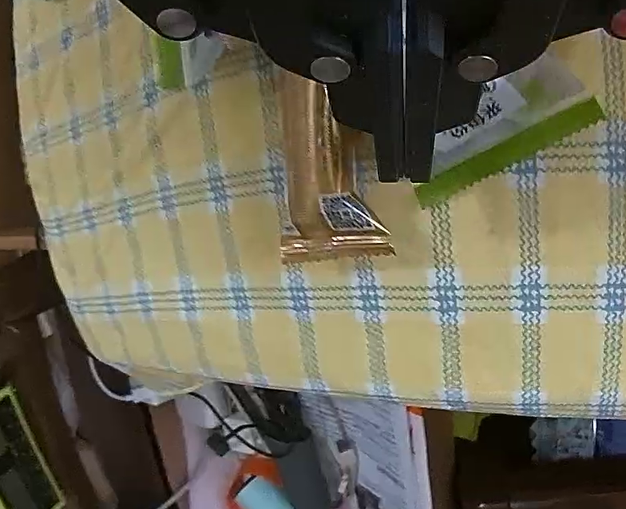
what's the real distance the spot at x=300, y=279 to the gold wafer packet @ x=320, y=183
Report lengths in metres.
0.052 m
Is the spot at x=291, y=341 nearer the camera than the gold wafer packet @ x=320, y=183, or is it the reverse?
the gold wafer packet @ x=320, y=183
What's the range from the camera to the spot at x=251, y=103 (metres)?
0.178 m
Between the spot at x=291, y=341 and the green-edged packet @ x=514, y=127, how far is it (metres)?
0.122 m
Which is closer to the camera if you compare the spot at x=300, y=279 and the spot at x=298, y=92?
the spot at x=298, y=92
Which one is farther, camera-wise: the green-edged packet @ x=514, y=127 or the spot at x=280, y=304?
the spot at x=280, y=304
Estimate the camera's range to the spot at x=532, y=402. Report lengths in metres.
0.162 m
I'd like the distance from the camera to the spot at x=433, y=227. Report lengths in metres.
0.162 m
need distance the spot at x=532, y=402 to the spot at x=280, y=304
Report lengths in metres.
0.106 m
